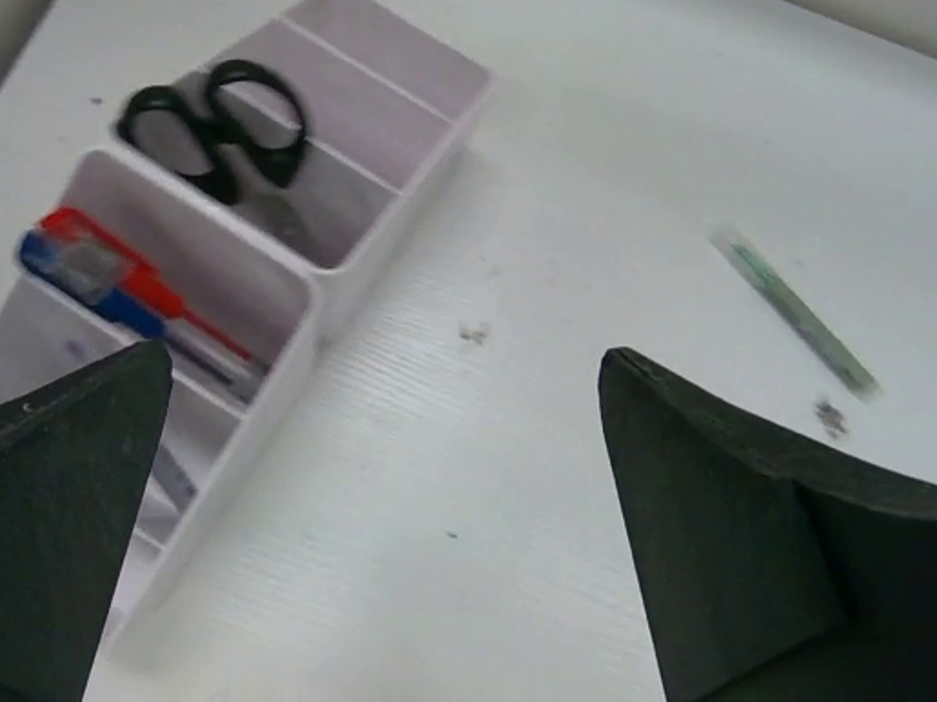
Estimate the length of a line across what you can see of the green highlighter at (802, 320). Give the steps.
True span ≈ 12.0 cm
Endpoints: (718, 229), (871, 394)
Span in pixels = √((871 − 718)² + (394 − 229)²) = 225 px
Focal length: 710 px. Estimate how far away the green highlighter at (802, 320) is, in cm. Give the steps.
Depth = focal length × true span ÷ span in pixels = 710 × 12.0 ÷ 225 = 37.9 cm
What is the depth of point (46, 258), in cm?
23.6
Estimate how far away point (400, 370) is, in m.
0.358
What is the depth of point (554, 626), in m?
0.330
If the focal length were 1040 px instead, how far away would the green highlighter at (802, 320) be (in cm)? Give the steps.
Depth = focal length × true span ÷ span in pixels = 1040 × 12.0 ÷ 225 = 55.5 cm
